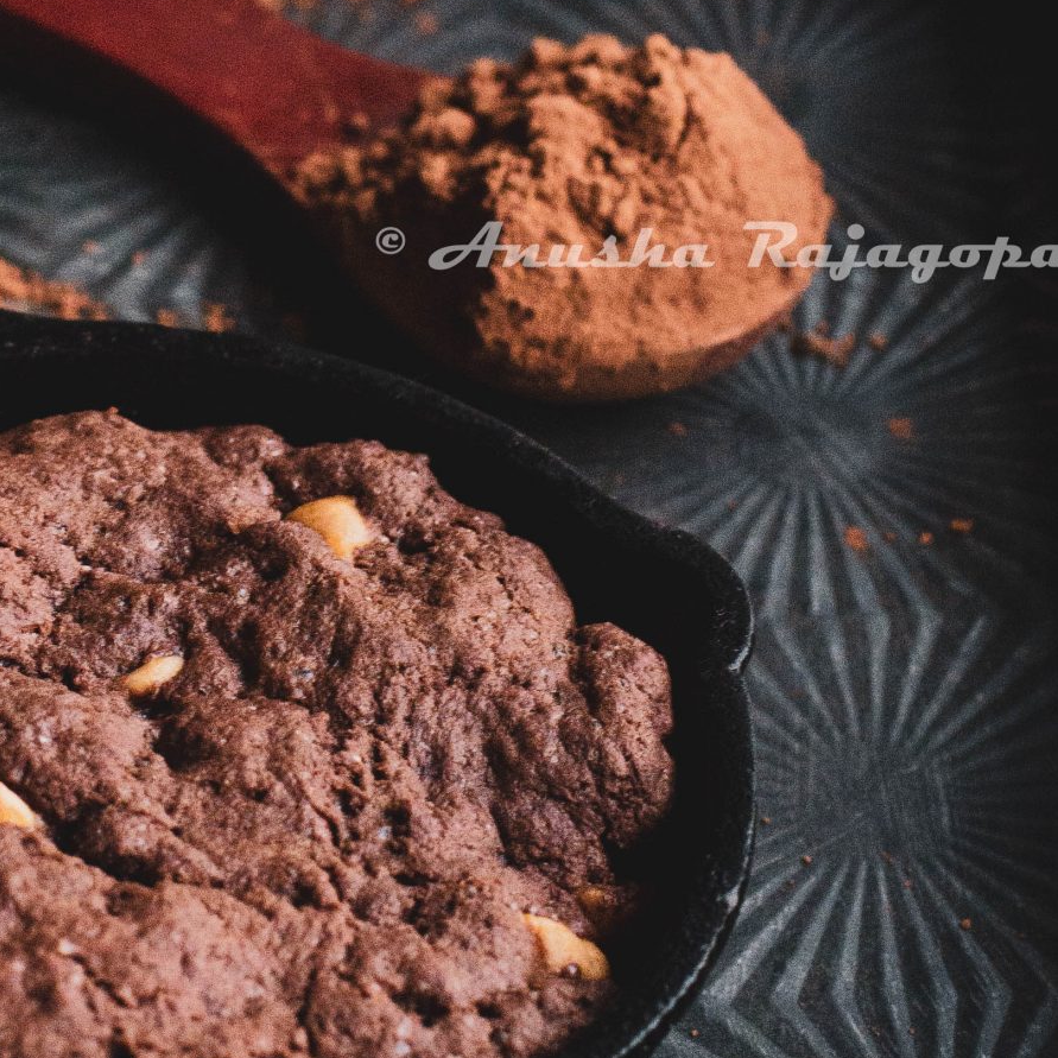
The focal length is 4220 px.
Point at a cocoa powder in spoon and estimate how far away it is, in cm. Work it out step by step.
Position in the image: (578, 213)
Edges: (311, 207), (828, 213)
Size in the image = √((828 − 311)² + (213 − 207)²) = 517 px
Physical size ≈ 5.1 cm
Distance from the camera = focal length × physical size ÷ size in the image = 4220 × 5.1 ÷ 517 = 41.6 cm
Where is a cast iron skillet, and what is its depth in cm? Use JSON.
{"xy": [19, 371], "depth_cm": 39.4}
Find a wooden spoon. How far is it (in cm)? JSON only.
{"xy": [320, 100], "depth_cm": 43.9}
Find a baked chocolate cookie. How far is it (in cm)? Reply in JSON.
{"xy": [80, 790], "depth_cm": 35.4}
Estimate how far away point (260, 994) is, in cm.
34.2
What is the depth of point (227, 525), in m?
0.38
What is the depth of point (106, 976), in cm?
34.0
